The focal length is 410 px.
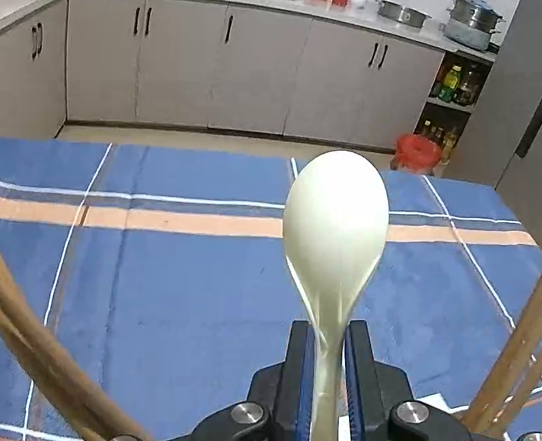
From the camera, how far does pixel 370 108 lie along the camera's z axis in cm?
214.2

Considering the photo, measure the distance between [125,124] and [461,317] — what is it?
2035 millimetres

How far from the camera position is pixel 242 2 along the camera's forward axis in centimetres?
170.5

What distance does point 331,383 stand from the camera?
10.5 cm

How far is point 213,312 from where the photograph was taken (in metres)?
0.294

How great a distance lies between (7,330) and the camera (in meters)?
0.082

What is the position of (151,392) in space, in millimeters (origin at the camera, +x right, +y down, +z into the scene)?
(-79, 107, 234)

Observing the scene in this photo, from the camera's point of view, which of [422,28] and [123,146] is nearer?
[123,146]

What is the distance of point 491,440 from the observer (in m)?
0.067

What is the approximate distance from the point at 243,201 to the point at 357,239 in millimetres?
288

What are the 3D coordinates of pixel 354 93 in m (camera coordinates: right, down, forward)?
(0.435, -0.685, 2.078)

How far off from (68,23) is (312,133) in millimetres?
1438

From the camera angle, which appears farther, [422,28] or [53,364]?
[422,28]

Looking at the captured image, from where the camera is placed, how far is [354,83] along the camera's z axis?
2.037 m

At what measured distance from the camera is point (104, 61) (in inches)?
70.17

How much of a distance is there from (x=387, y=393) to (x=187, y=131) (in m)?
2.133

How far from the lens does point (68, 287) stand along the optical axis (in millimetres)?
281

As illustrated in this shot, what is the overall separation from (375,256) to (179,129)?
6.877 ft

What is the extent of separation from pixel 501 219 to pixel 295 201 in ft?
1.487

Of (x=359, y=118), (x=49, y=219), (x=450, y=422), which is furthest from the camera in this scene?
(x=359, y=118)

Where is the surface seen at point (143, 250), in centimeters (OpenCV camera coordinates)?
(-10.7, 2.5, 32.7)

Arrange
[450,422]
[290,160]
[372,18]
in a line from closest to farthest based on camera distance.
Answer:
1. [450,422]
2. [290,160]
3. [372,18]

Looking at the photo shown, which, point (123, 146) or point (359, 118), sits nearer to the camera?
point (123, 146)
